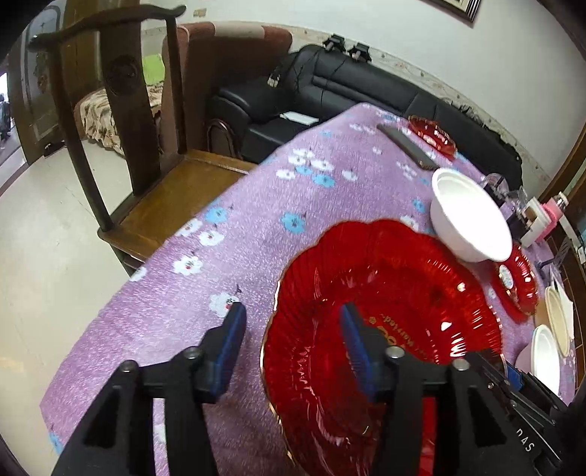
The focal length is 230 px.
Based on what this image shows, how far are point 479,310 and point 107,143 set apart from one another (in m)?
2.167

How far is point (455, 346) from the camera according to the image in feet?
0.470

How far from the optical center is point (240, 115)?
102.6cm

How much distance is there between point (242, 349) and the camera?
0.414ft

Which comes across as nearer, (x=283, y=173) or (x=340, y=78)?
(x=283, y=173)

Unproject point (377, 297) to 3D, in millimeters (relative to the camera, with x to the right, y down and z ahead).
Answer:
(66, 47, 169)

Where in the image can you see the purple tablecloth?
(181, 294)

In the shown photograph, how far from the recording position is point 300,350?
124mm

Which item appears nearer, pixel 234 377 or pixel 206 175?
pixel 234 377

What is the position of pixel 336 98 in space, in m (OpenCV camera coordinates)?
(0.268, -0.869, 1.230)

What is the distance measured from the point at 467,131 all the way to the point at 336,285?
5.170 feet

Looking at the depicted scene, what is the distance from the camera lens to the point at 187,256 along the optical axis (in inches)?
6.15

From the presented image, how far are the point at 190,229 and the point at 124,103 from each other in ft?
1.526

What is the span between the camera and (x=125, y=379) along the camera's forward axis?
0.169 ft

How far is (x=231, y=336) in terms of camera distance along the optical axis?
0.088m

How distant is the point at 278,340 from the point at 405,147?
0.452m

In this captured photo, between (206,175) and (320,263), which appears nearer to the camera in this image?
(320,263)

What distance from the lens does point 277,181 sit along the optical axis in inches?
9.08
